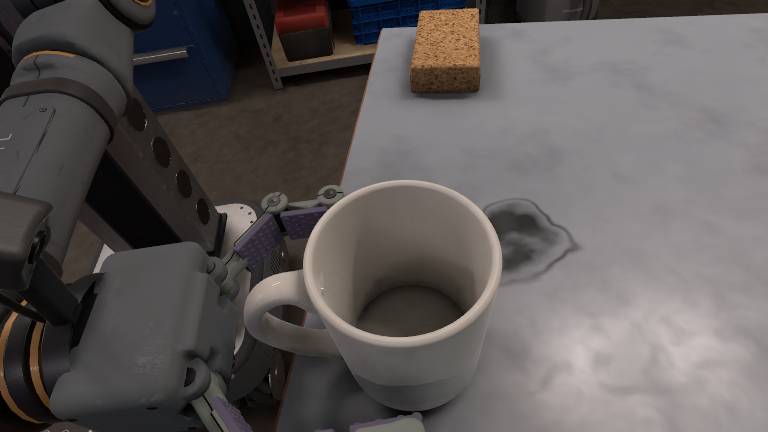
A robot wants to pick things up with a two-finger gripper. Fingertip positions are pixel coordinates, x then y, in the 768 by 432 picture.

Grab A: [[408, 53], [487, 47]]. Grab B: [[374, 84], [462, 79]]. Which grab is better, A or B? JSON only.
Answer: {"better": "A", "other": "finger_hits_object"}

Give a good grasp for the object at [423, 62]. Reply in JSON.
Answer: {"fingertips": [[406, 58], [489, 55]]}

